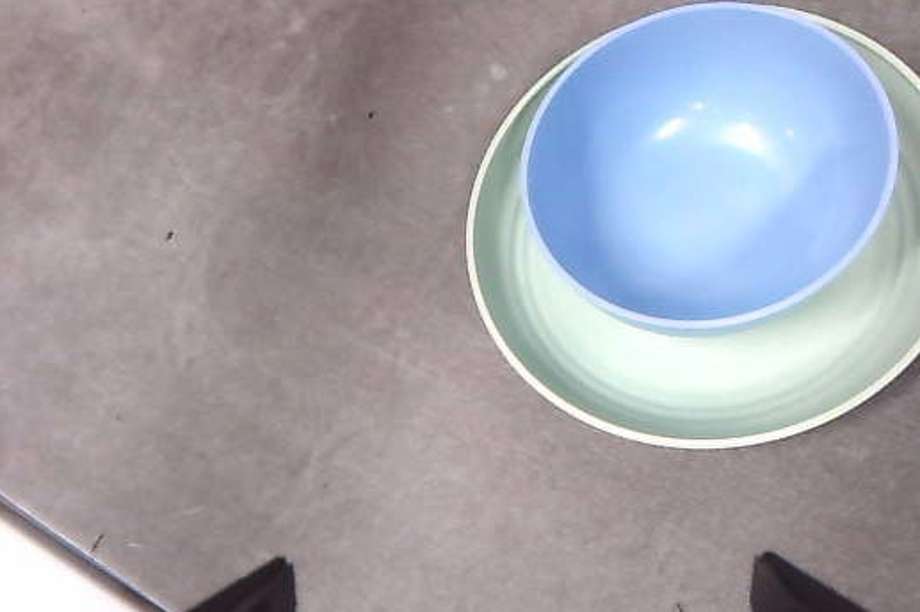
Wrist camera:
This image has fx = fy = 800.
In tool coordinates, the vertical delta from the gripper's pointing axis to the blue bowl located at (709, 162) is 0.036 meters up.
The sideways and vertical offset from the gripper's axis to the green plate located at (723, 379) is 0.082 meters to the right and 0.044 meters down.
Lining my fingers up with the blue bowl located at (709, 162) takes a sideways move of 0.084 meters to the right.
